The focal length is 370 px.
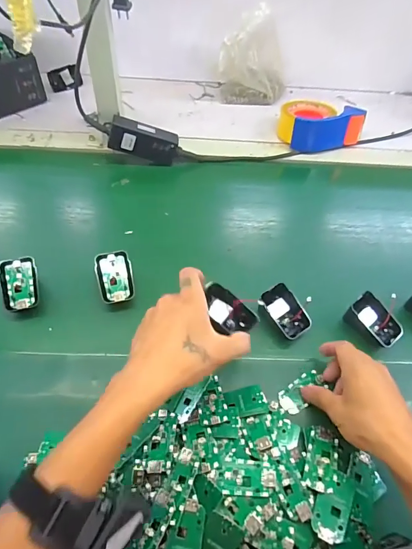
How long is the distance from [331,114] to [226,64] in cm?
23.3

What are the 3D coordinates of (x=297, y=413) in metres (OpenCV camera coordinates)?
(0.103, 0.156, 0.418)

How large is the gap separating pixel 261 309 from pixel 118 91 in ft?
1.429

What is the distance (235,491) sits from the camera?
1.145 feet

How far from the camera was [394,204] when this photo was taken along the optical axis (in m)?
0.765

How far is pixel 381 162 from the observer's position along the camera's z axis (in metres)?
0.746

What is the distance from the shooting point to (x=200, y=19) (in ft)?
2.723

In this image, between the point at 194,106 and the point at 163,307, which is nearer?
the point at 163,307

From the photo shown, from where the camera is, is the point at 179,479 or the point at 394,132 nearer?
the point at 179,479

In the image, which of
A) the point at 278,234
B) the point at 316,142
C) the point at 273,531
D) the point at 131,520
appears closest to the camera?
the point at 131,520

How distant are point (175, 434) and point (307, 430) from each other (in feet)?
0.470

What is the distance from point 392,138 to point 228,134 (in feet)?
1.135

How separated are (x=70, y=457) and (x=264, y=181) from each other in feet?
2.084

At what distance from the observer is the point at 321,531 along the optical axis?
0.336 meters

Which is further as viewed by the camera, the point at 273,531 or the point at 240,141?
the point at 240,141

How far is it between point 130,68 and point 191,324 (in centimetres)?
74.2

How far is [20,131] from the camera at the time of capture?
0.718 meters

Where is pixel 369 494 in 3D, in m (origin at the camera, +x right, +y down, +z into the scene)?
(0.165, 0.222, 0.375)

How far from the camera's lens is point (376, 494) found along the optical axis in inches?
14.88

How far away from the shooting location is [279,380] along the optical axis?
47.9 cm

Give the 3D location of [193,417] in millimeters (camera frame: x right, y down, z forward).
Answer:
(-13, 154, 400)

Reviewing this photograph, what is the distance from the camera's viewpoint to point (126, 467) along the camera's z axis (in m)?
0.365

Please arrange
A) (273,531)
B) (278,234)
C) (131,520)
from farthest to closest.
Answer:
(278,234) > (273,531) > (131,520)
